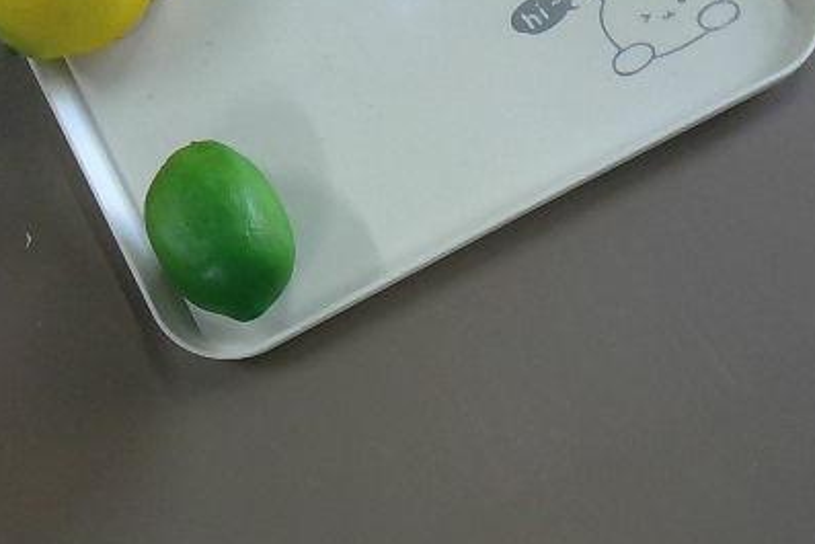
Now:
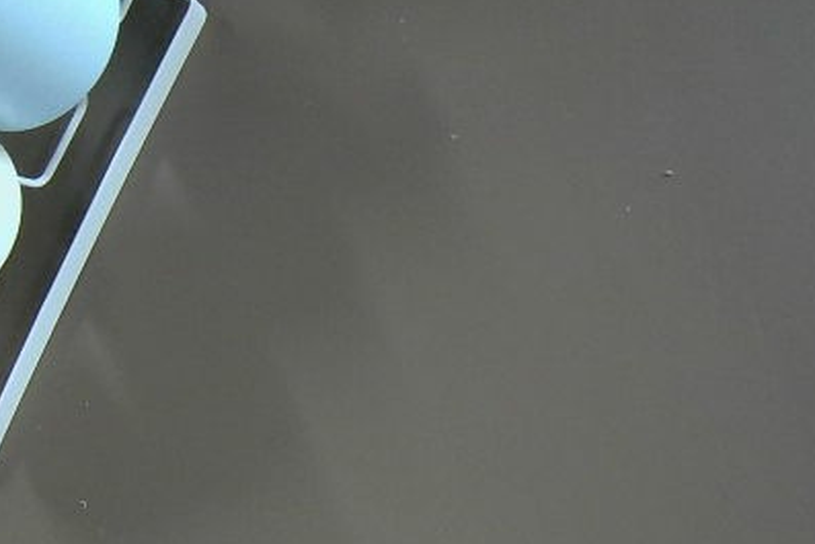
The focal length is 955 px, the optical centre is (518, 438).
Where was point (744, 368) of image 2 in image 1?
out of view
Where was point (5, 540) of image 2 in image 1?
out of view
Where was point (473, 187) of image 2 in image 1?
out of view
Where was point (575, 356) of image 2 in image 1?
out of view
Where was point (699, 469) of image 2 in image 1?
out of view
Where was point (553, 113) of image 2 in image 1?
out of view
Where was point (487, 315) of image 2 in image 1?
out of view
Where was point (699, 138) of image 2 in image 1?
out of view
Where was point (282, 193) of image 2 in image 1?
out of view
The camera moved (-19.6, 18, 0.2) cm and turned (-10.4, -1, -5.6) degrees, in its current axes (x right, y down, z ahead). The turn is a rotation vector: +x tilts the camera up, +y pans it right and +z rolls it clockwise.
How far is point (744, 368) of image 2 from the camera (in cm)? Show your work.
Same point in image 1: out of view, so can't triangulate
Depth ~ 39.5 cm
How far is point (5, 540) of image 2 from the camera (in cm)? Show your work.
Same point in image 1: out of view, so can't triangulate
Depth ~ 41.3 cm
